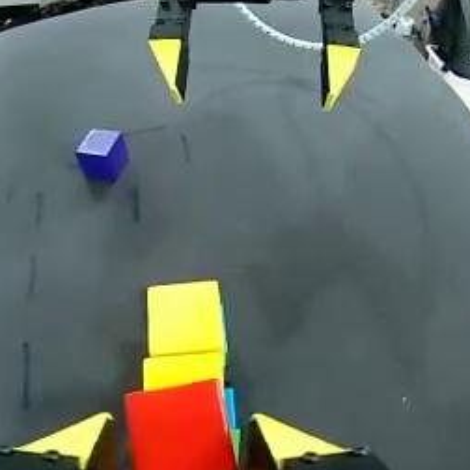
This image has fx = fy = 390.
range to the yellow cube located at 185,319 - 0.16 m
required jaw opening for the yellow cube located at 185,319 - 0.03 m
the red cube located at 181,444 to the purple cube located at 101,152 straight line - 0.25 m
